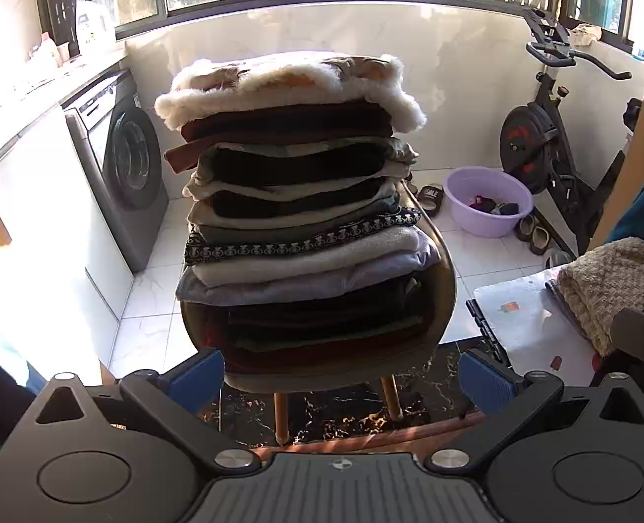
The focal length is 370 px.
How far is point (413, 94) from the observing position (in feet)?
5.786

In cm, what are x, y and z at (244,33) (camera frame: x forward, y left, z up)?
(148.5, 37.6, 107.5)

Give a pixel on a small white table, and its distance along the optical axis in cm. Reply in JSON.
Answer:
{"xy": [518, 319], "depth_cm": 68.7}

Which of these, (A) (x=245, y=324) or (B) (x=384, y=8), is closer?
(A) (x=245, y=324)

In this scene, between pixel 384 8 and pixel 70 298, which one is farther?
pixel 384 8

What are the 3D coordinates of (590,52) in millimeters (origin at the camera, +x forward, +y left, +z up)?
(1257, -1324, 1055)

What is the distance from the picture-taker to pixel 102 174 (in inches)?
48.09

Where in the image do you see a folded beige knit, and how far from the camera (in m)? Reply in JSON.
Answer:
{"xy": [617, 284], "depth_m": 0.619}

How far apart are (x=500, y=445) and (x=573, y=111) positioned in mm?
2107

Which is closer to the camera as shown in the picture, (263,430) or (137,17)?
(263,430)

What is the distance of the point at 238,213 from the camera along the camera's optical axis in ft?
2.108

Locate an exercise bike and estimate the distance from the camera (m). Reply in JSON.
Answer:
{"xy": [553, 135], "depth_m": 1.364}

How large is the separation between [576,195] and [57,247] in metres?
1.992

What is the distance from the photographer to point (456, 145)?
197.6 cm

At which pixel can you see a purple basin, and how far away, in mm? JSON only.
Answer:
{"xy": [488, 202], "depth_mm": 1776}

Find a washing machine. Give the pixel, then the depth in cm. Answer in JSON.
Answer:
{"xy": [122, 170], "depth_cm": 136.3}

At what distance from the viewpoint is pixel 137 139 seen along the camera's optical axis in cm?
148.0

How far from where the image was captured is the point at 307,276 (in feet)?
2.167

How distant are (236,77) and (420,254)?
46.1 centimetres

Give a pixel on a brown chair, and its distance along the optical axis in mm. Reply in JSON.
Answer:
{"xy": [444, 304], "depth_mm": 694}

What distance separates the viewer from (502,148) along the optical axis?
1.820m

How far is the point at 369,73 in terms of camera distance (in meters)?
0.556

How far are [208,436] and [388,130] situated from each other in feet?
2.094
